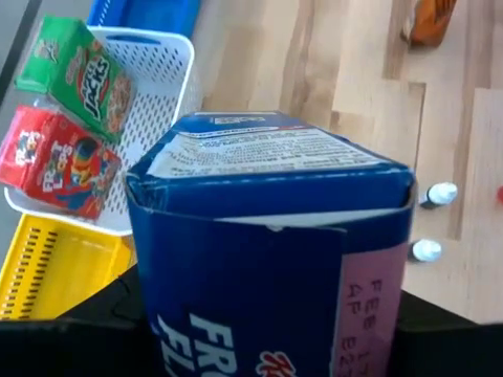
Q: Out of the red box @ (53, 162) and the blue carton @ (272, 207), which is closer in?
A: blue carton
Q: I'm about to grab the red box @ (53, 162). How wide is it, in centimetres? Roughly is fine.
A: 7
